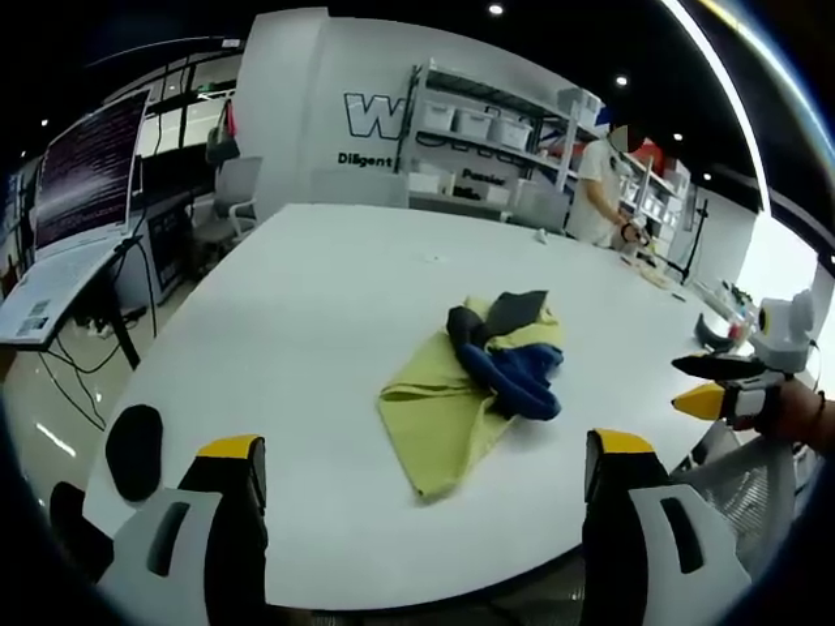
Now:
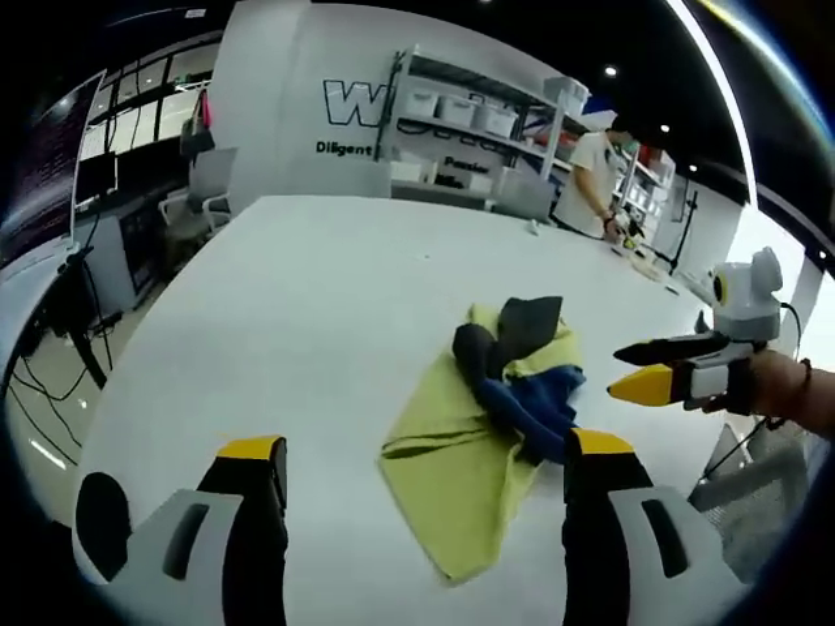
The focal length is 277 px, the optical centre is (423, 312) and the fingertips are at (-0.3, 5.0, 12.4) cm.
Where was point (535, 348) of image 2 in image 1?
[515, 328]
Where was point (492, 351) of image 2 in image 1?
[478, 329]
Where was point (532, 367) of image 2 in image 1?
[511, 342]
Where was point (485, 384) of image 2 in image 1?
[466, 347]
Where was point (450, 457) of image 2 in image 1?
[435, 405]
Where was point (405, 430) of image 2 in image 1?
[402, 380]
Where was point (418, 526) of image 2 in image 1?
[402, 452]
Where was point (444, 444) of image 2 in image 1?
[431, 394]
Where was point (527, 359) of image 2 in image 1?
[507, 336]
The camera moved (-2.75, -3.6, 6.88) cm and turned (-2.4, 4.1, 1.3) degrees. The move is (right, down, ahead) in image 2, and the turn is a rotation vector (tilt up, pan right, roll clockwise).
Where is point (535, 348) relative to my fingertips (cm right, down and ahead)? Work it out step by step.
Match in image 1: (515, 328)
Lens distortion: too large to triangulate
Depth by eye ≈ 28.2 cm
Right of the camera ≈ 12.1 cm
Down from the camera ≈ 3.9 cm
From the fingertips = (right, down, depth) - fingertips = (12.1, 3.9, 28.2) - (-0.3, 5.0, 12.4) = (12.4, -1.1, 15.8) cm
Between the fingers? no
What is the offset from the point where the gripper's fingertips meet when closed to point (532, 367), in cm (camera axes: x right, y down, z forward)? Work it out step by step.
Match in image 1: (511, 342)
Lens distortion: too large to triangulate
Depth by eye ≈ 26.4 cm
Right of the camera ≈ 11.1 cm
Down from the camera ≈ 5.5 cm
From the fingertips = (right, down, depth) - fingertips = (11.1, 5.5, 26.4) - (-0.3, 5.0, 12.4) = (11.4, 0.5, 14.0) cm
Between the fingers? no
